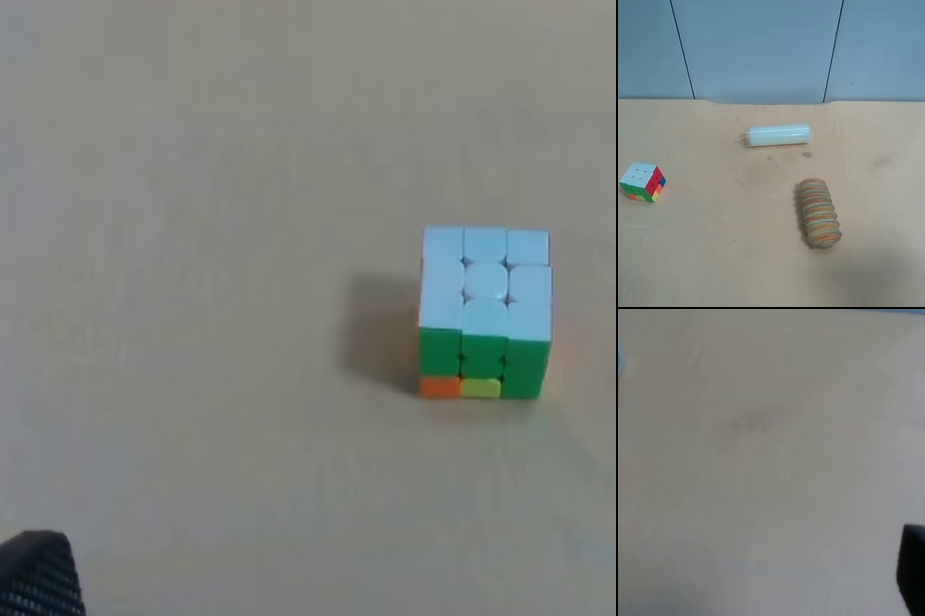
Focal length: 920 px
**Question:** Along the direction of approach, how far does the puzzle cube near (484, 316) lie ahead of the tips, in mm? A rough figure will do.
**Answer:** Projected onto the approach axis, the distance from the fingertips to the puzzle cube near (484, 316) comes to 198 millimetres.

**Question:** I'm aiming for the puzzle cube near (484, 316): left or right from here?
**Answer:** Relative to the end effector, the puzzle cube near (484, 316) falls on the right.

